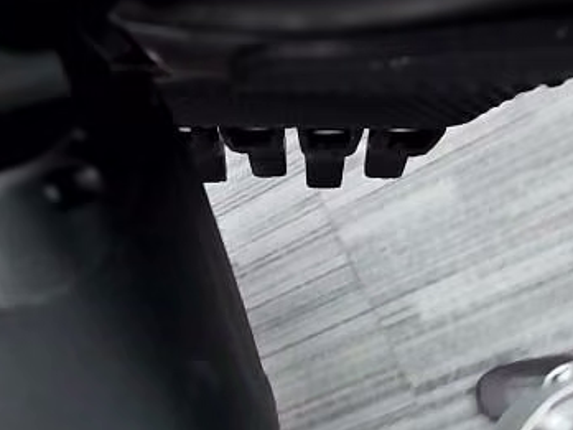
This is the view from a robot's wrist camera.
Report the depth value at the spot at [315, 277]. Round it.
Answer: 62 cm.
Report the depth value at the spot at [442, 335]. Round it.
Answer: 56 cm.
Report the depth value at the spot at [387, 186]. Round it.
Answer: 60 cm.
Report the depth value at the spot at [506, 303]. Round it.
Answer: 55 cm.
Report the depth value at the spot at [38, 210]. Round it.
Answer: 4 cm.
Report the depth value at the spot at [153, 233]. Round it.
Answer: 5 cm.
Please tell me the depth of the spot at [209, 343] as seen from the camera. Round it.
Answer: 6 cm.
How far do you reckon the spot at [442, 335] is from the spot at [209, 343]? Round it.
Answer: 55 cm.
